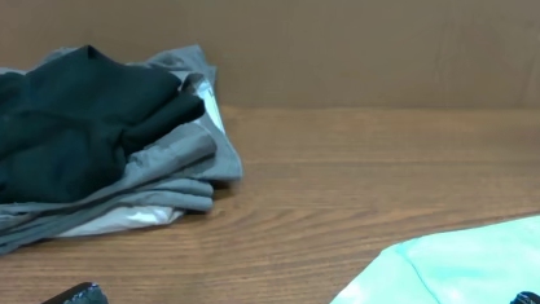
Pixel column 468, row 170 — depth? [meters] 0.449
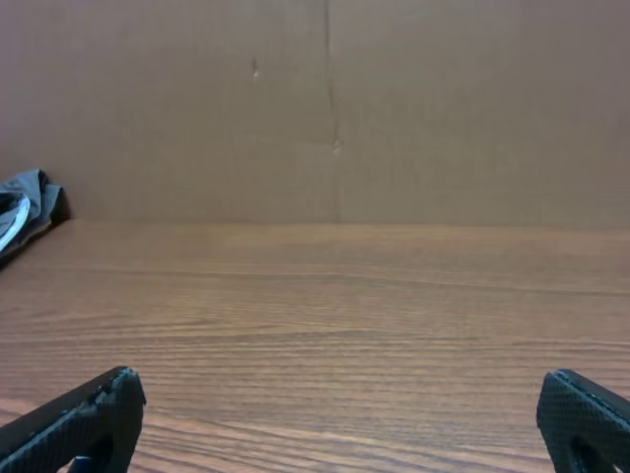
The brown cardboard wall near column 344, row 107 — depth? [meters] 0.572
